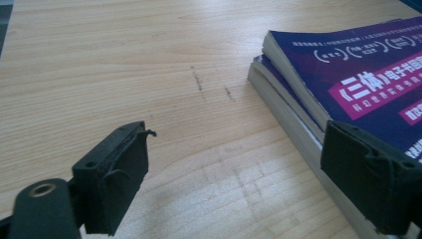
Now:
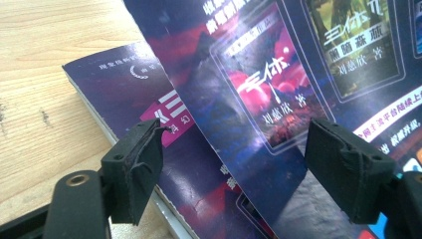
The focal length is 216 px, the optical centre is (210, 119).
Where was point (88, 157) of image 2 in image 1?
[263, 129]
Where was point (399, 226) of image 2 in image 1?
on the gripper
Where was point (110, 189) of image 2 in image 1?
on the gripper
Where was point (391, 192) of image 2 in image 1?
on the gripper
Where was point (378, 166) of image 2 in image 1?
on the gripper
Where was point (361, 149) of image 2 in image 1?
on the gripper
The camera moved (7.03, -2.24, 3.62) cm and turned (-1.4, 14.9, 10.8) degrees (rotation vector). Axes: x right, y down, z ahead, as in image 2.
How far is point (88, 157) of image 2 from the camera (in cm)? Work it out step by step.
Match in image 1: (263, 129)
Lens distortion: small
With the camera's turn undone = (263, 129) rotated by (1.4, -14.9, -10.8) degrees = (207, 119)
Disparity in x = 207 - 88 = 119 px
Pixels from centre = 207 - 210 = -3 px
Depth = (focal length · move right - pixels from centre · move ahead) / disparity = (216 · 7.03 - (-3) · 3.62) / 119 = (1518.48 - (-10.86)) / 119 = 1529.34 / 119 = 12.9 cm
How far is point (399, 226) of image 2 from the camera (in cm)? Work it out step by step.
Match in image 1: it moves with the camera, so can't triangulate
Depth by eye ≈ 5.6 cm
